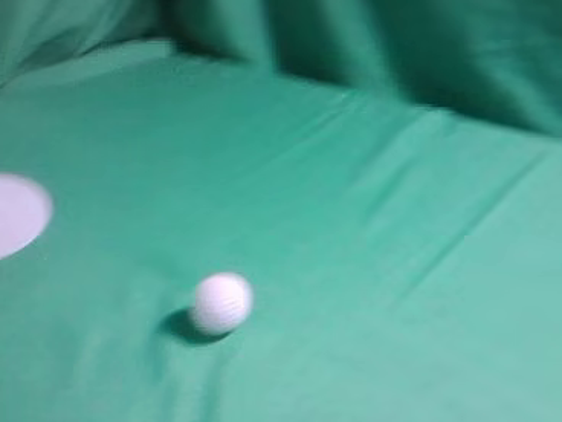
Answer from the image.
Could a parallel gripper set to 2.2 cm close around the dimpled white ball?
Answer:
Nope
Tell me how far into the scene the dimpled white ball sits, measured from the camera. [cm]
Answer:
Maybe 50.0 cm.
